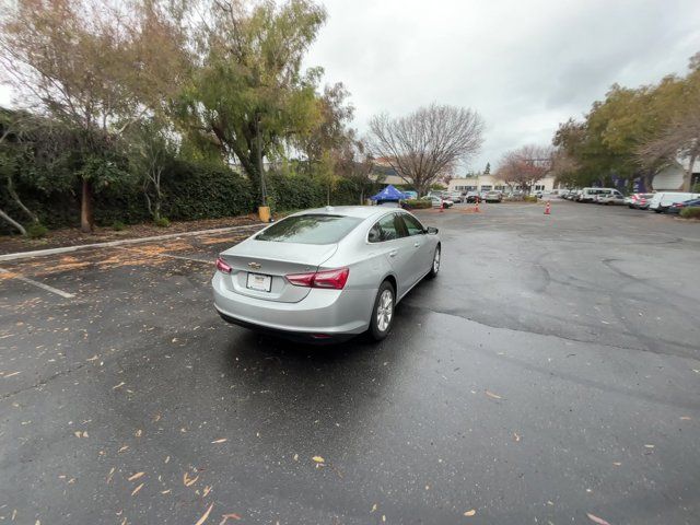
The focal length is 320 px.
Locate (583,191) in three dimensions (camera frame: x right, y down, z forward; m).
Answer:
(28.88, -8.73, 39.88)

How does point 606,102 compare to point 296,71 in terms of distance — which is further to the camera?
point 606,102

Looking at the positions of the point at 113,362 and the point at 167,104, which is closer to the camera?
the point at 113,362

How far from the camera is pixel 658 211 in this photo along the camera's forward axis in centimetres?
2420

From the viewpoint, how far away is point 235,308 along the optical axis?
324 centimetres

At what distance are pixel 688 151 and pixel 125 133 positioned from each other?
113 ft

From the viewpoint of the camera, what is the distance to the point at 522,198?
1724 inches

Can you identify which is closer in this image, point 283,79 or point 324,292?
point 324,292

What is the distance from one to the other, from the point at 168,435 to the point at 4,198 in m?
12.2

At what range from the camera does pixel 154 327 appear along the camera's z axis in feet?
13.3

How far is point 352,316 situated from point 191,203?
14321mm

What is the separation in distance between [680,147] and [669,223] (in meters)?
9.26

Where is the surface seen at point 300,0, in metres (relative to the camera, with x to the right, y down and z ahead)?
(-2.22, -11.69, 14.38)

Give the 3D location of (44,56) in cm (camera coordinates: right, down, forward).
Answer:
(-793, -535, 836)

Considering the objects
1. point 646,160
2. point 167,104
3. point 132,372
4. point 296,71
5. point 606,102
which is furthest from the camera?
point 606,102

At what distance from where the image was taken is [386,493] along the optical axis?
1.89m

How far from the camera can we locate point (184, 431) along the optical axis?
2361 mm

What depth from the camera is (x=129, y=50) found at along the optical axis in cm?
955

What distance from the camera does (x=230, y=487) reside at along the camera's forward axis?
193cm

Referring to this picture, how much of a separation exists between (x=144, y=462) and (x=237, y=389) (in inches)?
32.7

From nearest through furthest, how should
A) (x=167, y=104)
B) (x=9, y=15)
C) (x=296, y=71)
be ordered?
(x=9, y=15) < (x=167, y=104) < (x=296, y=71)

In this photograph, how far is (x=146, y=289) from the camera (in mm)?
5527

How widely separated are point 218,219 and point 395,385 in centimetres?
1543
